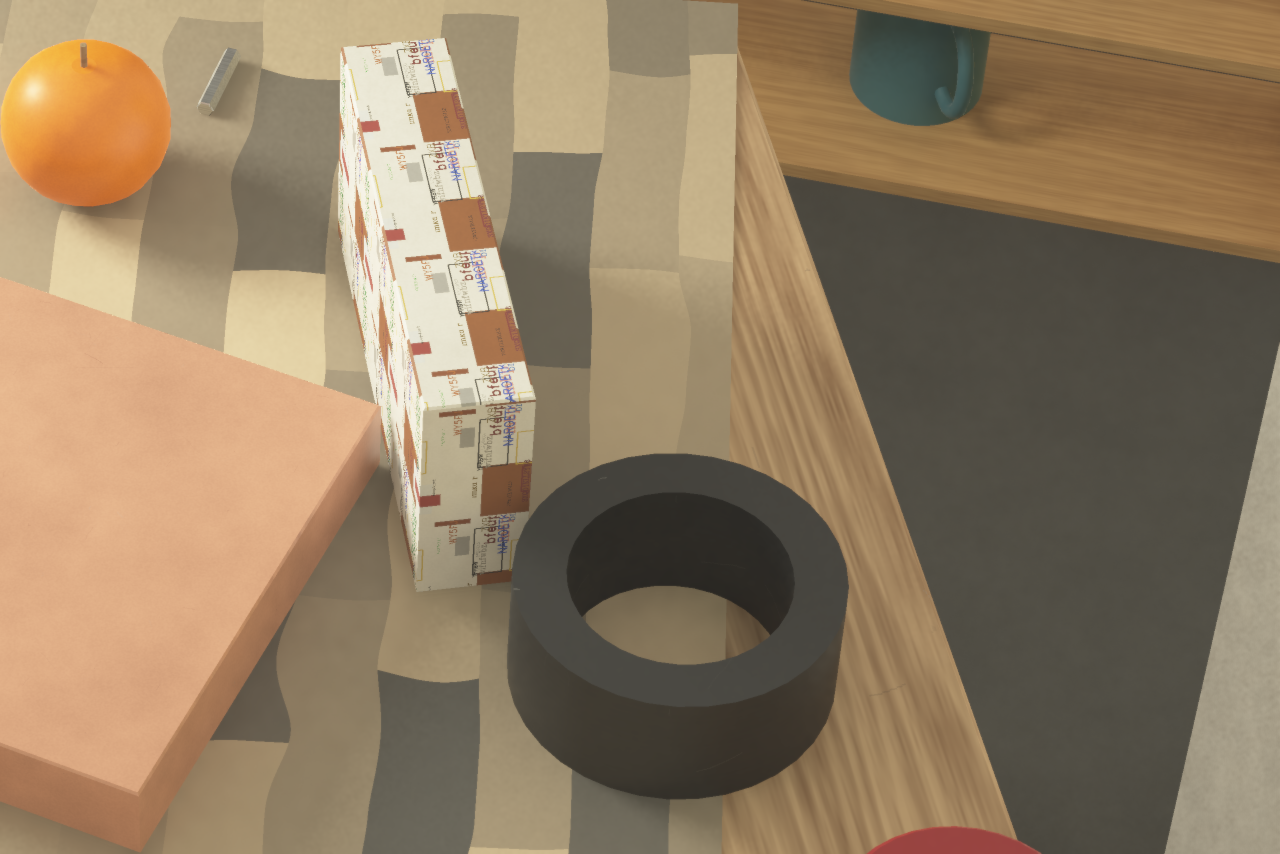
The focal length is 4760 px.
[request] Estimate the real-world distance between the spot at pixel (586, 494) and the box at (434, 314).
[reply] 0.08 metres.
[request] depth of the box at (434, 314)
[reply] 1.59 metres.
[request] depth of the spot at pixel (448, 563)
[reply] 1.62 metres.
[request] Distance between the spot at pixel (203, 319) and the spot at pixel (698, 540) please
[reply] 0.21 metres.
[request] What is the true 3D distance from the spot at pixel (707, 497) to the spot at pixel (495, 327)?
[reply] 0.09 metres.
[request] Guess how far the spot at pixel (495, 327) is from the lens.
[reply] 1.59 metres.
[request] What distance separates the spot at pixel (586, 494) from the camera?
[reply] 1.60 metres.
